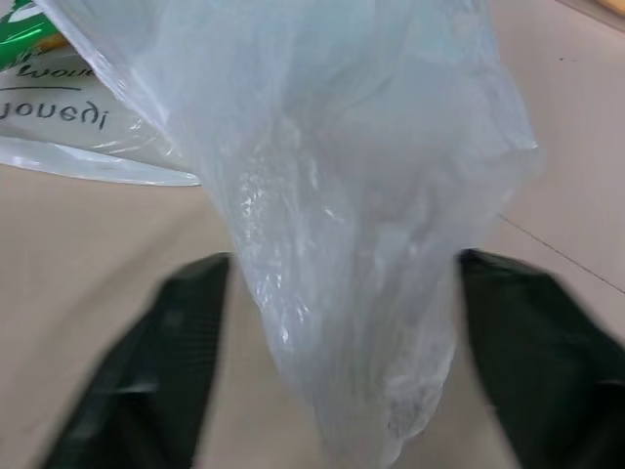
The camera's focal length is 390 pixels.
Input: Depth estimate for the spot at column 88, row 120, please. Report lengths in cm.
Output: About 14.7 centimeters
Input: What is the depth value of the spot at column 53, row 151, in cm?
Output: About 14.3 centimeters
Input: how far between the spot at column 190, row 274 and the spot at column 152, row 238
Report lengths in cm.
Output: About 4.8 centimeters
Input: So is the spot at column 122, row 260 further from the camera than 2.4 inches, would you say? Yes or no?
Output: Yes
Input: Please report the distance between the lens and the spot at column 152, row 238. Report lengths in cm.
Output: About 12.3 centimeters
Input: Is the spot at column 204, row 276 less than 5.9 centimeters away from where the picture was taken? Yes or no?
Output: No
